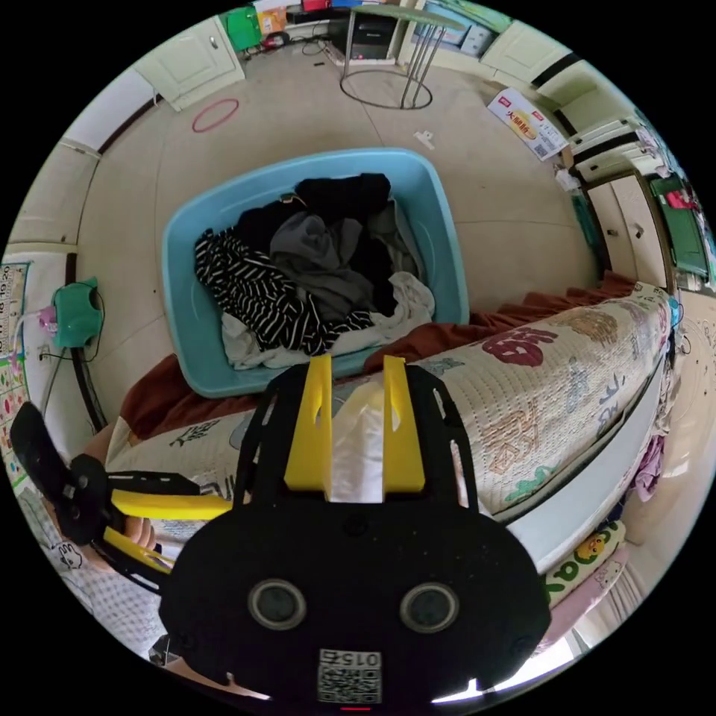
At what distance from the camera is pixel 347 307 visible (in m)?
0.340

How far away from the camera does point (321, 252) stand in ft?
0.972

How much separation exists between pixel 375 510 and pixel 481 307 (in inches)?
22.05

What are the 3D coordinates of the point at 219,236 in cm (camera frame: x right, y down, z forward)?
(-25.9, -23.5, 29.6)

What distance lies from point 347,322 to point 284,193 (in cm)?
27.3

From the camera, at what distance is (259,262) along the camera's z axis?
29.1cm

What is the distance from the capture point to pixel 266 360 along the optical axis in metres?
0.341

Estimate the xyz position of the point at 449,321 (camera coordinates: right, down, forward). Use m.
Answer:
(0.161, -0.074, 0.346)

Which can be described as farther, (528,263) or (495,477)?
(528,263)

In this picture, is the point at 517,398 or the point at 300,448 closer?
the point at 300,448

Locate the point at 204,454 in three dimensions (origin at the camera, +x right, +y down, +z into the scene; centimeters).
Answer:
(-14.0, 8.3, 14.9)

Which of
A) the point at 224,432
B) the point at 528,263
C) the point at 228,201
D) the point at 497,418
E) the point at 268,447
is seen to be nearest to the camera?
the point at 268,447

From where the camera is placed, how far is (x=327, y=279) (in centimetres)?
31.9

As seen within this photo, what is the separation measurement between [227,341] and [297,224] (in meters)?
0.242

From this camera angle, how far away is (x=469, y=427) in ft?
0.433

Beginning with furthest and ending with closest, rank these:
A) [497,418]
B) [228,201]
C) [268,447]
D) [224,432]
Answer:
[228,201], [224,432], [497,418], [268,447]

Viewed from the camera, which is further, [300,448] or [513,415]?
[513,415]

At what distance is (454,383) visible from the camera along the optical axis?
0.155 m

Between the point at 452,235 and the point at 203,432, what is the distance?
17.16 inches

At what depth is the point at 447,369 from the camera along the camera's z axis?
172 mm

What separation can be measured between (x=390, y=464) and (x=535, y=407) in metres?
0.155

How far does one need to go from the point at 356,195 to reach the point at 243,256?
0.718ft

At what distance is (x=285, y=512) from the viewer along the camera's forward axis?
0.046 metres
